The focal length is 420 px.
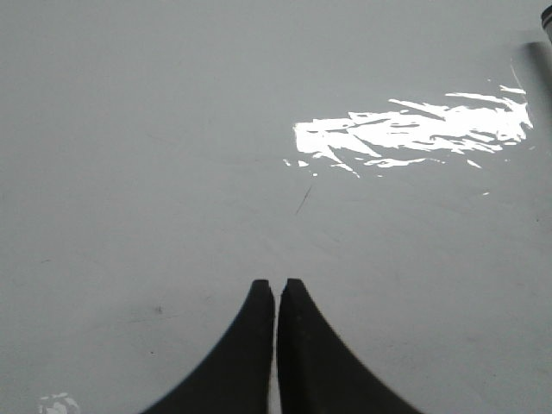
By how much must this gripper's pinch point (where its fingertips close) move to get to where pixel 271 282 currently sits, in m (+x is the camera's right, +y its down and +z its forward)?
(-0.002, 0.010, 0.080)

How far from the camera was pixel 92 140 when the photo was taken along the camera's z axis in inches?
8.97

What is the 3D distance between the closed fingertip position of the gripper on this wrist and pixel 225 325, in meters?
0.081

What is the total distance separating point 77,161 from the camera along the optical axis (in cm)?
22.4

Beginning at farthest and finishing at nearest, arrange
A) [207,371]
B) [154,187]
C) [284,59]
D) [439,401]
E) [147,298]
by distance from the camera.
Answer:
[284,59]
[154,187]
[147,298]
[439,401]
[207,371]

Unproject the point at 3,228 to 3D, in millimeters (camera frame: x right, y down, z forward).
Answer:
(-135, 19, 212)

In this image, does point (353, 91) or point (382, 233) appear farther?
point (353, 91)

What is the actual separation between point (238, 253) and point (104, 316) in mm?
65

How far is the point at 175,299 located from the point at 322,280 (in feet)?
0.221

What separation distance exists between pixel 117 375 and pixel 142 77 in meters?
0.153

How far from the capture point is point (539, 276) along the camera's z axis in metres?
0.191

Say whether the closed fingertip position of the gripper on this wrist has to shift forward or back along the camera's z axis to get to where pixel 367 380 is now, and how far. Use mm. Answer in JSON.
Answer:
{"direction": "back", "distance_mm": 46}

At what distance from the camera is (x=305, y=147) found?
22.0 centimetres

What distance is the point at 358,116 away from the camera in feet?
0.741

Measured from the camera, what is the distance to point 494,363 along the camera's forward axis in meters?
0.177

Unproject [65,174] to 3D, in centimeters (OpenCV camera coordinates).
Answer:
(-10.9, -0.8, 22.1)

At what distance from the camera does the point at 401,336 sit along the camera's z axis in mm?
183

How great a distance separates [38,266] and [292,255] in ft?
0.395

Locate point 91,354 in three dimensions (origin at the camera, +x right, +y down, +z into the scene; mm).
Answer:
(-80, 71, 186)

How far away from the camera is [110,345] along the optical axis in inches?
7.35

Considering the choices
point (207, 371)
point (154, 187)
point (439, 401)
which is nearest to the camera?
point (207, 371)

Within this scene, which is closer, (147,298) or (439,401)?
(439,401)

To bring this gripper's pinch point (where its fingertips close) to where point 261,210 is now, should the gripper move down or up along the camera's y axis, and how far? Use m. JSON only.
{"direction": "up", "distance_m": 0.023}

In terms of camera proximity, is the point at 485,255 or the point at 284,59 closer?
the point at 485,255

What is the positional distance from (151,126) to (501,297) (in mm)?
189

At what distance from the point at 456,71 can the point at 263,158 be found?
116 mm

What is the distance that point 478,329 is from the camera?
0.183 metres
